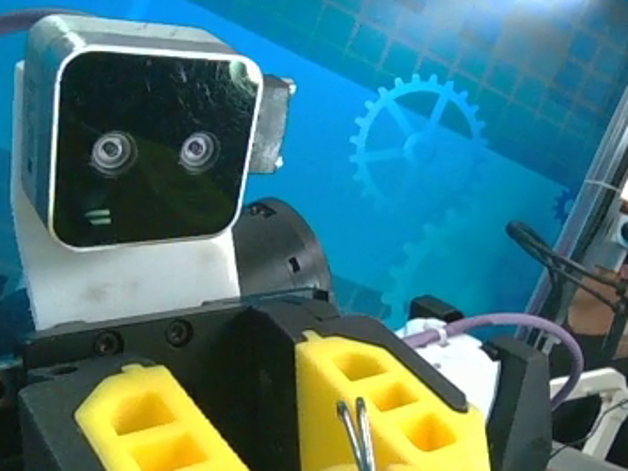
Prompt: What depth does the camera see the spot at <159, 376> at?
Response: 12.9 centimetres

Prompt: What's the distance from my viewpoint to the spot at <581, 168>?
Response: 77.0 centimetres

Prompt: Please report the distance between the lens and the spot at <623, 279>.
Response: 58.4 centimetres

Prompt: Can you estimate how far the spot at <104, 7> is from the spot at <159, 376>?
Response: 57.0 centimetres

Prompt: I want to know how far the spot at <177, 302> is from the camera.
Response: 16.6 centimetres

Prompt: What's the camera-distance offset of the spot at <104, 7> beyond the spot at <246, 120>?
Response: 47.5 centimetres

